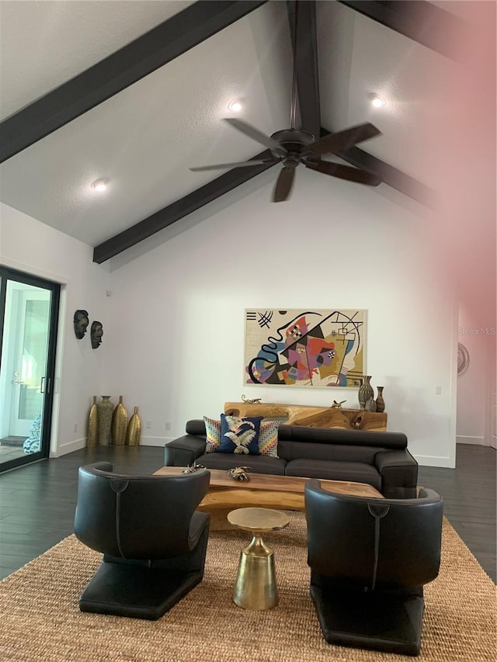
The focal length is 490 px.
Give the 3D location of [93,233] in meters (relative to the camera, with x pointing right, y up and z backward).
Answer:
(-2.11, 1.32, -6.64)

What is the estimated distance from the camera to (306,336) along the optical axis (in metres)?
6.87

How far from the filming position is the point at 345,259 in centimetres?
693

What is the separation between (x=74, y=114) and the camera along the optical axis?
3982mm

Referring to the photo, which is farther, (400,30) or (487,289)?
(487,289)

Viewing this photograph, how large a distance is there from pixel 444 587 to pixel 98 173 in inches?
195

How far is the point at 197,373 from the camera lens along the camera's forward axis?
7145 mm

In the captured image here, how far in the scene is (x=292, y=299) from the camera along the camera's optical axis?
23.0 ft

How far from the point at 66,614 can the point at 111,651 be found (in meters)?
0.44

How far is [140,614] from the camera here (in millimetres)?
2441

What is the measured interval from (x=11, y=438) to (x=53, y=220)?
2603 millimetres

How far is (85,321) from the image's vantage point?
22.0 feet

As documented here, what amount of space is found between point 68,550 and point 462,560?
2.70 meters

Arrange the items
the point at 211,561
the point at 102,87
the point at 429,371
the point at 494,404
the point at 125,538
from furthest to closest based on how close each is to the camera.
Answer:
the point at 494,404 > the point at 429,371 > the point at 102,87 > the point at 211,561 > the point at 125,538

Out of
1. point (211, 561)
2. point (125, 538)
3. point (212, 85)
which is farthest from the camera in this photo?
point (212, 85)

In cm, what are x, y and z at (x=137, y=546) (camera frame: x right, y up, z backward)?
(-57, -110, -248)

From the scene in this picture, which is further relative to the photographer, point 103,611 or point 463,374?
point 463,374

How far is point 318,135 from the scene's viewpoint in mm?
6246

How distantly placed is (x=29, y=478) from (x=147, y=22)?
442 centimetres

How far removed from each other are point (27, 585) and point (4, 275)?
11.4 ft

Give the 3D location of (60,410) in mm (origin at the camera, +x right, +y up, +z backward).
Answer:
(-2407, -1026, -6250)

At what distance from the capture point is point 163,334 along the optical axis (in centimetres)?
728

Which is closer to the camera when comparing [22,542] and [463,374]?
[22,542]
